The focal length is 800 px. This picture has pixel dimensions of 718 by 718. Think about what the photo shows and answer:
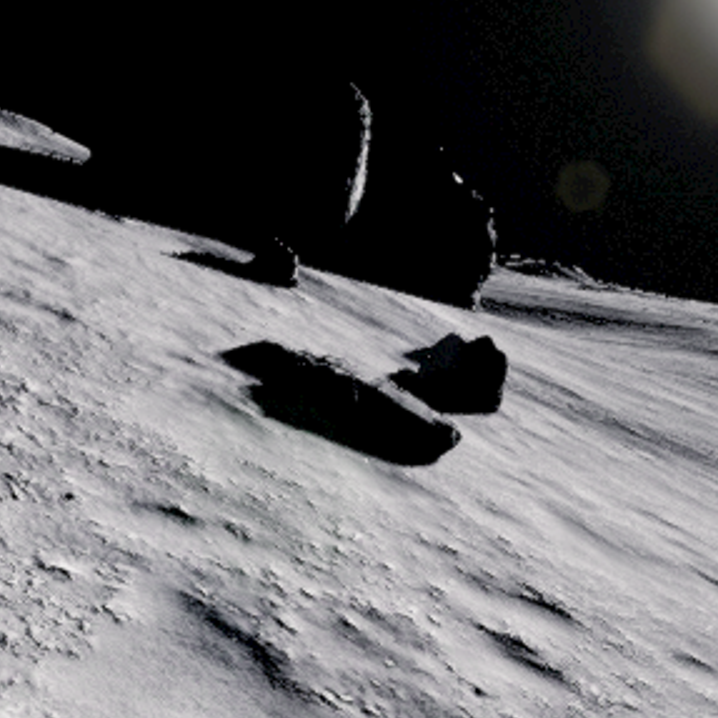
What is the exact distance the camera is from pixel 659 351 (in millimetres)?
60956

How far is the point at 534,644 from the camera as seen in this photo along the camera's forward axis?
5504mm

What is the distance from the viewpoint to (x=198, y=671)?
12.8 feet

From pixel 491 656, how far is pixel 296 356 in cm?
606

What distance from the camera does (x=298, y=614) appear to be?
4740mm

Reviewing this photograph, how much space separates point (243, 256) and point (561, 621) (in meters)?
17.8

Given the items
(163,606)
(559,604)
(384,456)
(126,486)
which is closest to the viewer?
(163,606)

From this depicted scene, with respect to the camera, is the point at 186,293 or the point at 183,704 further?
the point at 186,293

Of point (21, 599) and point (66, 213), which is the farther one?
point (66, 213)

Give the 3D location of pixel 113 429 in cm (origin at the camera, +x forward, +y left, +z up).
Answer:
(646, 172, -47)

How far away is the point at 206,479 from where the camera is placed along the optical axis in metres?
6.16

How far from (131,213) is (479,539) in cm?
1710

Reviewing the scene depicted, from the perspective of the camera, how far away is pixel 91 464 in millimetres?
5696

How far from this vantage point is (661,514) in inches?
458

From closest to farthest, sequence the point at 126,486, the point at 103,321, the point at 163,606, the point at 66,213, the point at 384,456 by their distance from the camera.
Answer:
the point at 163,606 < the point at 126,486 < the point at 384,456 < the point at 103,321 < the point at 66,213

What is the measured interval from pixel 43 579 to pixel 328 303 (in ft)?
54.6

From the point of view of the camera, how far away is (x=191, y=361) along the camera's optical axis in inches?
369

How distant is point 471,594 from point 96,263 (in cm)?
916

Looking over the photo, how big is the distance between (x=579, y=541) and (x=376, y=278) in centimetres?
2666

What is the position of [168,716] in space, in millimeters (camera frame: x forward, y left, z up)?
(3564, 691, -1373)

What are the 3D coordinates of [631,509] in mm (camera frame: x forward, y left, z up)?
(11199, -3905, -2128)

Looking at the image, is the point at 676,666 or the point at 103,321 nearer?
the point at 676,666

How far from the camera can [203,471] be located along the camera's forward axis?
6.29m
